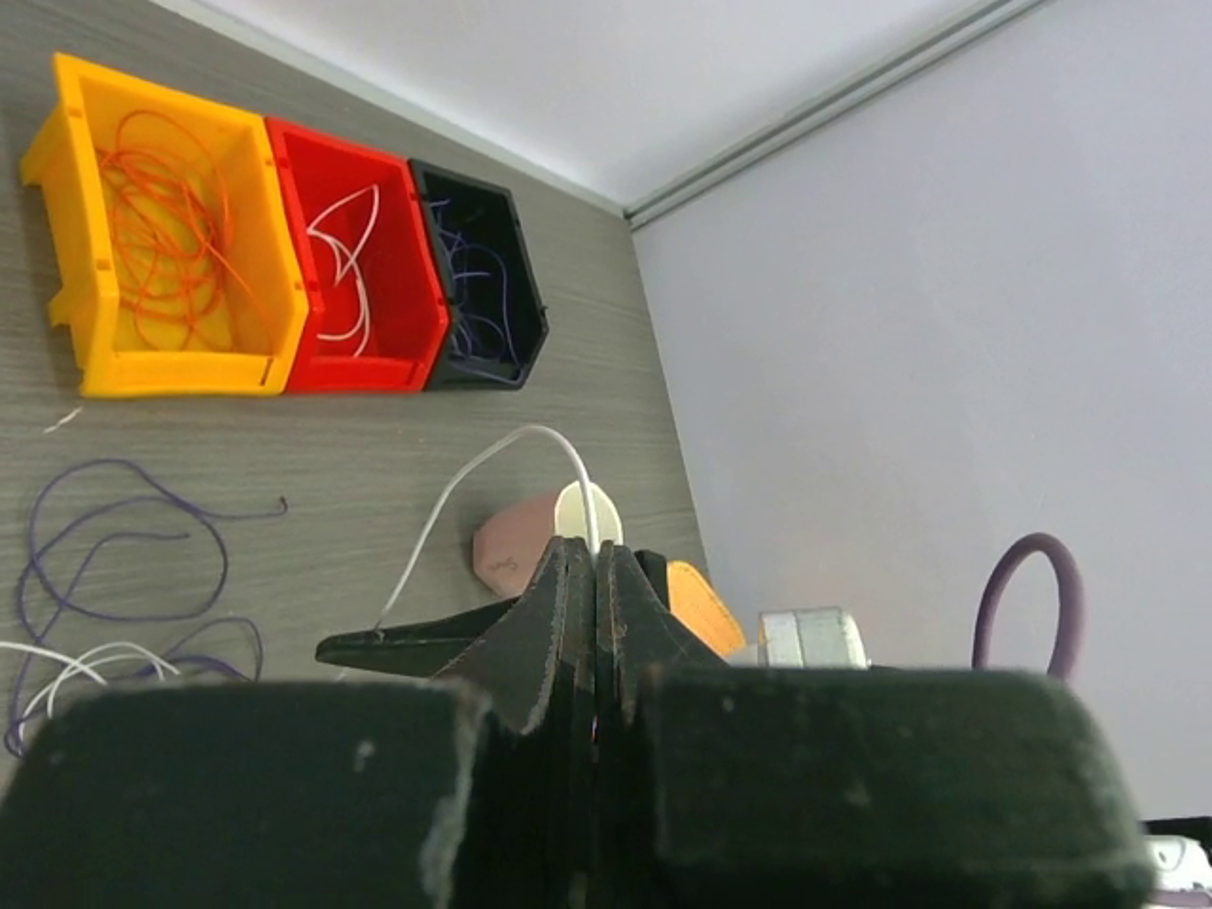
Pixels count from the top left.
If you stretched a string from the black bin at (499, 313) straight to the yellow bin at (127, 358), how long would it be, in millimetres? 331 millimetres
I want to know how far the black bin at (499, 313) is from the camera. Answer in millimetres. 687 millimetres
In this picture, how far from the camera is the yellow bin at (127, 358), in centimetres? 41.3 centimetres
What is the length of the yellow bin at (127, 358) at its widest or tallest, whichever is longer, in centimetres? 18.3 centimetres
